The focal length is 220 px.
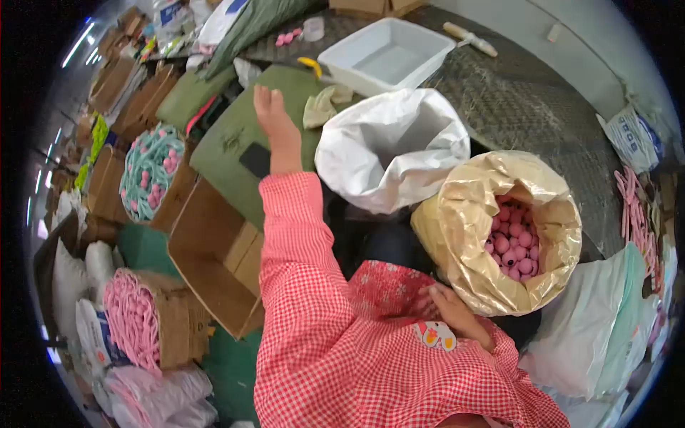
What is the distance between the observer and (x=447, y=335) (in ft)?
1.008

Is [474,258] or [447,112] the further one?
[447,112]

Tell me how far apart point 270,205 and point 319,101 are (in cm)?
41.7

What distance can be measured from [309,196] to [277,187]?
0.056 metres

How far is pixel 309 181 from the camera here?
0.360 metres

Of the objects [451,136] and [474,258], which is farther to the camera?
[451,136]

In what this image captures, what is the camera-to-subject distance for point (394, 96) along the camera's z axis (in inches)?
18.54

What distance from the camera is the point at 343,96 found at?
57.9cm

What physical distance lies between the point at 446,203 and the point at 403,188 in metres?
0.190

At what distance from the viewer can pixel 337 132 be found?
1.618 feet

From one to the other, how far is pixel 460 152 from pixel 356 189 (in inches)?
10.96

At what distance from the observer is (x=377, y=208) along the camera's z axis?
0.504 m

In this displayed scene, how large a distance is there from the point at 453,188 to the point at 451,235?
0.078 m

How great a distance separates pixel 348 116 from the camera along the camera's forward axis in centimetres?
49.1

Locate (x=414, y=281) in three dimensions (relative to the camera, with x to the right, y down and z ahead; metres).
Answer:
(0.135, 0.147, 0.512)

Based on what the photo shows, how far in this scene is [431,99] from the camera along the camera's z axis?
0.449m

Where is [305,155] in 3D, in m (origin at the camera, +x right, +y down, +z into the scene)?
(-0.149, -0.181, 0.567)

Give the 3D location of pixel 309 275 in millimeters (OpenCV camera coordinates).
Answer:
(-67, 72, 282)

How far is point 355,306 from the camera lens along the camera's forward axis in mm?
498

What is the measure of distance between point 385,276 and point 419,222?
6.36 inches
